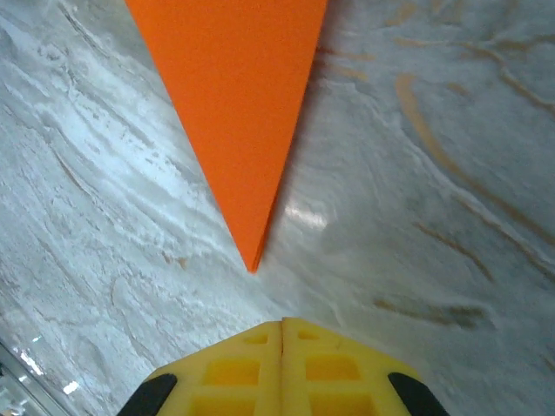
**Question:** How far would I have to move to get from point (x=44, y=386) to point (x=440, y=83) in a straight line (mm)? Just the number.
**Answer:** 307

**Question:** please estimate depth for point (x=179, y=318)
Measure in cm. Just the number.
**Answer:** 12.7

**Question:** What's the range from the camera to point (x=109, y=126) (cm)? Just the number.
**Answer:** 11.4

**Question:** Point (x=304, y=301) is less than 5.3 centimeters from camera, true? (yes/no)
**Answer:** no

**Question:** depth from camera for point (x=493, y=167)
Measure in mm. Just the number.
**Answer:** 60

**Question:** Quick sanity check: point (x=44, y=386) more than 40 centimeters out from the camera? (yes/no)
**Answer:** no

